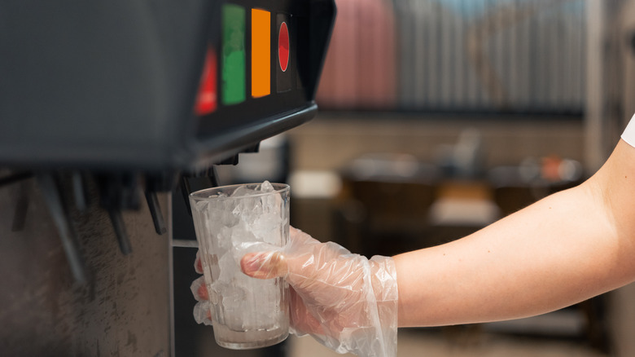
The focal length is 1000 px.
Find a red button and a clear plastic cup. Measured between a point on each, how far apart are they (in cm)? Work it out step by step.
Red button: at (283, 46), depth ≈ 90.7 cm
Clear plastic cup: at (224, 253), depth ≈ 92.4 cm
Gap in the image plane ≈ 19.6 cm
Depth gap = 92.4 - 90.7 = 1.7 cm
Total distance = sqrt(gap in the image plane^2 + depth gap^2) = sqrt(19.6^2 + 1.7^2) = 19.7 cm
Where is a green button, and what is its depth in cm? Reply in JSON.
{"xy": [233, 55], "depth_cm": 75.1}
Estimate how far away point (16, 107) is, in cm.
69.5
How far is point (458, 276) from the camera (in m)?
1.072
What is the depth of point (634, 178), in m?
1.036
